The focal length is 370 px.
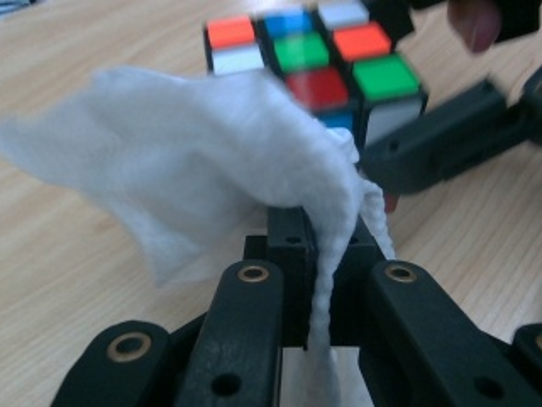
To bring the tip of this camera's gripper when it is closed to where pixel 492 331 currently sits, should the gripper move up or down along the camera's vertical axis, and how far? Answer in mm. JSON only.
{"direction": "down", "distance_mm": 48}

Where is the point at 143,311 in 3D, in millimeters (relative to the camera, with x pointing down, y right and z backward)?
(49, -58, -166)

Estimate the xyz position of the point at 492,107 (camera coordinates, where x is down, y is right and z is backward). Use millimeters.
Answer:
(-24, 54, -90)

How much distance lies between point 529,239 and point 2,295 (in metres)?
0.26

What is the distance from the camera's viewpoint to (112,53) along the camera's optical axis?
0.922ft

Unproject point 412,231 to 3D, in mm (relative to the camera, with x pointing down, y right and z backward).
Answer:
(14, 73, -188)

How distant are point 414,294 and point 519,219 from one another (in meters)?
0.17

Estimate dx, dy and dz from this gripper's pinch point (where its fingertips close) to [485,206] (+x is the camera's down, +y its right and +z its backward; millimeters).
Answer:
(-6, 106, -84)

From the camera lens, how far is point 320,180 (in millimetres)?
81

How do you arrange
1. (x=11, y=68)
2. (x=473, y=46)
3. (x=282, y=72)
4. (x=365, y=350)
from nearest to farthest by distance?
1. (x=365, y=350)
2. (x=282, y=72)
3. (x=473, y=46)
4. (x=11, y=68)

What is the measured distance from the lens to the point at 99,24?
1.002ft

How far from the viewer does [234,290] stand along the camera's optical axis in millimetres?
66

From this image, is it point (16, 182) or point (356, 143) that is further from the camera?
point (16, 182)

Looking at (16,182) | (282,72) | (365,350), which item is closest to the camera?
(365,350)

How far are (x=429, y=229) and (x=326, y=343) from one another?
0.13 metres

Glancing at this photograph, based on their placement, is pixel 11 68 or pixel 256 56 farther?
pixel 11 68

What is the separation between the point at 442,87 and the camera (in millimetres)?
254

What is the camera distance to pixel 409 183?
10.2cm

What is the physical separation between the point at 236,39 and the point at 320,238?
0.235 feet

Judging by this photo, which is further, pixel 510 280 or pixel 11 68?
pixel 11 68

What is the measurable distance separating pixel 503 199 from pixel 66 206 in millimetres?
238

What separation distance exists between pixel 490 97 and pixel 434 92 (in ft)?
0.58

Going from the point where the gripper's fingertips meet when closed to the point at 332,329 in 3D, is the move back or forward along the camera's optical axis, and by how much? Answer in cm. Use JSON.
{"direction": "back", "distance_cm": 3.4}

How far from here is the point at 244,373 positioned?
0.160ft

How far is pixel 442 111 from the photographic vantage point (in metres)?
0.10

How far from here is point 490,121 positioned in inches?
3.66

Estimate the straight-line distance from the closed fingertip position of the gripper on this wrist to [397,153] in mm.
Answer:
36
